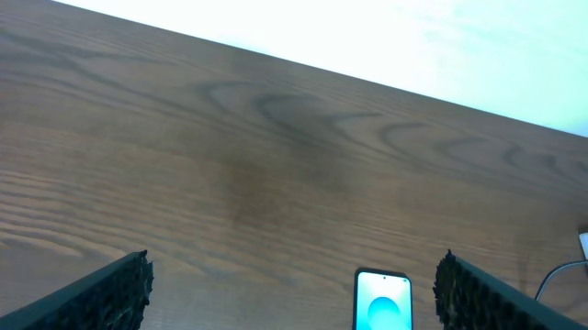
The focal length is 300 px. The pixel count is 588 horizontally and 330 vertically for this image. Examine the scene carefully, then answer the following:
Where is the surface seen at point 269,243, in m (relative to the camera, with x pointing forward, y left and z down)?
(0.376, 0.034, 0.098)

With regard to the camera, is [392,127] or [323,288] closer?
[323,288]

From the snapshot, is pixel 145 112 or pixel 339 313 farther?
pixel 145 112

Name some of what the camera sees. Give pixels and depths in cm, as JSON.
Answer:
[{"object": "phone", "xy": [383, 302], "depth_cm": 37.0}]

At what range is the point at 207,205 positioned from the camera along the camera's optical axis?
37.8 centimetres

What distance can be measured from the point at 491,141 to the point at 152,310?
58.6cm

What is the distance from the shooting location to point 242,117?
0.440 m

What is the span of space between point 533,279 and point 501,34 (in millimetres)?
362

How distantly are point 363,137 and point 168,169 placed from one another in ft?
0.950

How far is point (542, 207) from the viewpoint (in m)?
0.499

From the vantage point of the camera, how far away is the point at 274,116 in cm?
45.3

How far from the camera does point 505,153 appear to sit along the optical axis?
20.92 inches

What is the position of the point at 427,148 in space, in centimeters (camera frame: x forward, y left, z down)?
(49.5, -21.8, -2.7)

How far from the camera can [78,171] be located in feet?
1.179

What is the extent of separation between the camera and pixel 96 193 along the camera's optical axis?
35.4 cm

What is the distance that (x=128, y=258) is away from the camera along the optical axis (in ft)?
0.282

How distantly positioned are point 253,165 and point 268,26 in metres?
0.214

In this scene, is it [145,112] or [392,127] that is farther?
[392,127]
